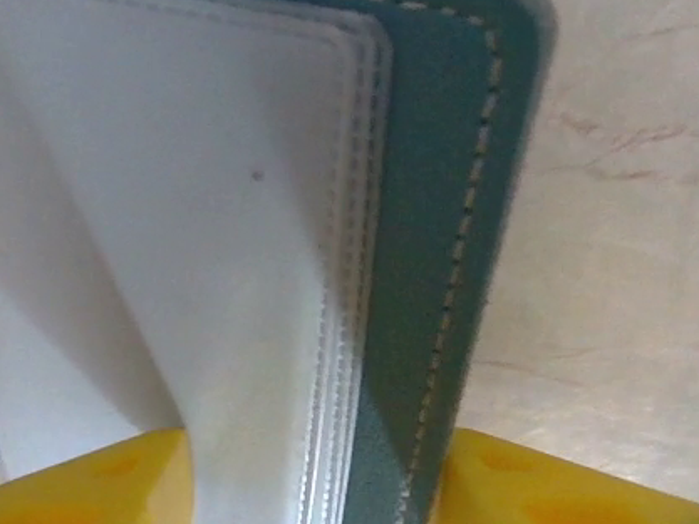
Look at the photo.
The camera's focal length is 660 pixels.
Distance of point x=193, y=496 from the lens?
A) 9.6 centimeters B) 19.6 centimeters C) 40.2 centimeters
A)
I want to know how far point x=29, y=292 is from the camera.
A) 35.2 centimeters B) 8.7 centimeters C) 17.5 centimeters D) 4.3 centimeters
B)
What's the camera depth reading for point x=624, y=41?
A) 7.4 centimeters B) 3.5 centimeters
A)
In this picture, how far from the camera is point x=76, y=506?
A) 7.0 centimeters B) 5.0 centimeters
A)
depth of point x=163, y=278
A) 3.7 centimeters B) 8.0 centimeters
B)
